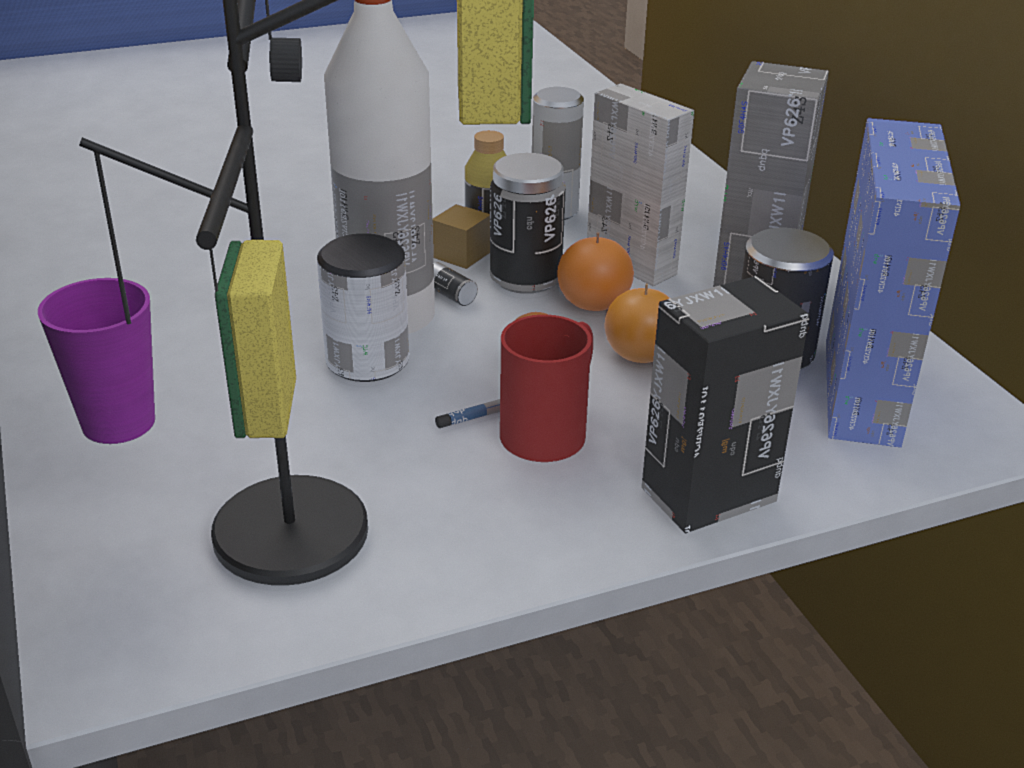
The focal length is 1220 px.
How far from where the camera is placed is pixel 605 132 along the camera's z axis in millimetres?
1172

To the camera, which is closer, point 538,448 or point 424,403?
point 538,448

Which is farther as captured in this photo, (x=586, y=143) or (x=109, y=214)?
(x=586, y=143)

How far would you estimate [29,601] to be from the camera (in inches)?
32.80

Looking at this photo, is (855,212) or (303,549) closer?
(303,549)

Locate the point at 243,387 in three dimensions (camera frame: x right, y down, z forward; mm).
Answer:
(-139, 2, 633)

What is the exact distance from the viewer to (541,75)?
66.61 inches

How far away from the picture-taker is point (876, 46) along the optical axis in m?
1.521

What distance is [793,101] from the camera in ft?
3.505

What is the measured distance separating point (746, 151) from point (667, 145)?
0.072 m

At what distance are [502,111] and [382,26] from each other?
0.366 metres

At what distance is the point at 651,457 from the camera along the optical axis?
0.916m

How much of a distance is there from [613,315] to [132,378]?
429mm

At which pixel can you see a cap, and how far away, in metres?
(285, 59), 0.851 metres

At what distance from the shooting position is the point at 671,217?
117.6cm

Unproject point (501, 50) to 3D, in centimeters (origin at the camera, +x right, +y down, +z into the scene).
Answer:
(-0.6, -17.6, 64.5)

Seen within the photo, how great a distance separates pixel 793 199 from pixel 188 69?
0.948 m

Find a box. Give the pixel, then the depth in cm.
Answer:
[721, 400], 84.2 cm

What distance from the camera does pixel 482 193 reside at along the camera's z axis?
123.8 centimetres
